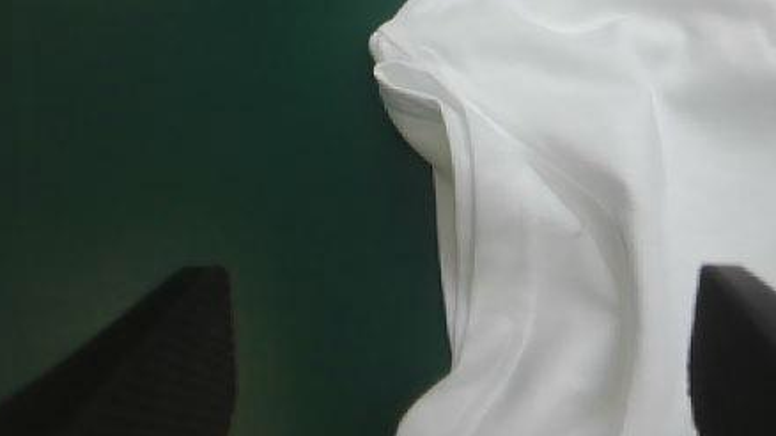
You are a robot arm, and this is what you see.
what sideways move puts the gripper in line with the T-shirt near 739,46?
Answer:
From here, 10.3 centimetres right.
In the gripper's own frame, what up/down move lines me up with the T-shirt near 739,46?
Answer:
Go 2.5 centimetres down.
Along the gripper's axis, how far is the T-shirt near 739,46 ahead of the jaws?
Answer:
Roughly 20.6 centimetres.
